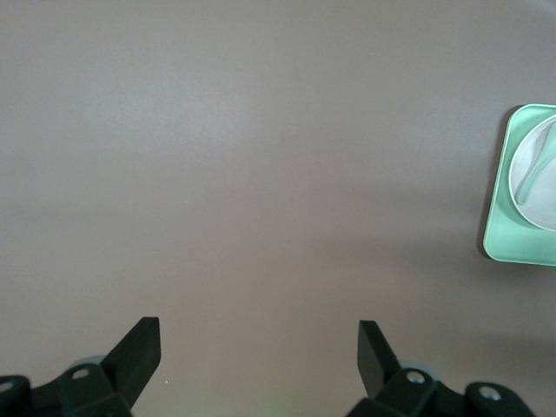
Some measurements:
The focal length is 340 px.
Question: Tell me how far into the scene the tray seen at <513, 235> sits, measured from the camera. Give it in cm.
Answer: I'd say 58 centimetres.

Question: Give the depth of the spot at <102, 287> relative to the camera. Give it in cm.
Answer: It's 63 centimetres away.

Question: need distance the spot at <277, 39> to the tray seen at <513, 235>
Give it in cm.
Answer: Just about 52 centimetres.

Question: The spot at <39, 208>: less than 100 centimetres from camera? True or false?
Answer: True.

